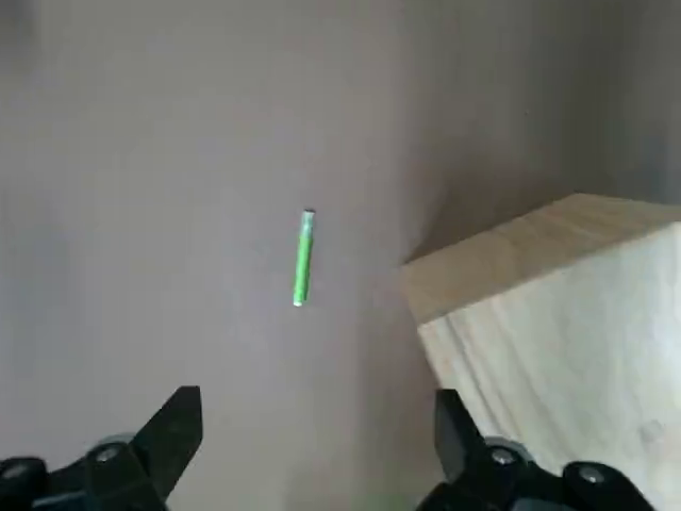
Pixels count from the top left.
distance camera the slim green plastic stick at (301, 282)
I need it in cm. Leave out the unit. 57.5
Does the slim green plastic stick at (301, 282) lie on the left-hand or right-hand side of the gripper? left
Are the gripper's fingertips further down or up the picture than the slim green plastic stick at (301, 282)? down
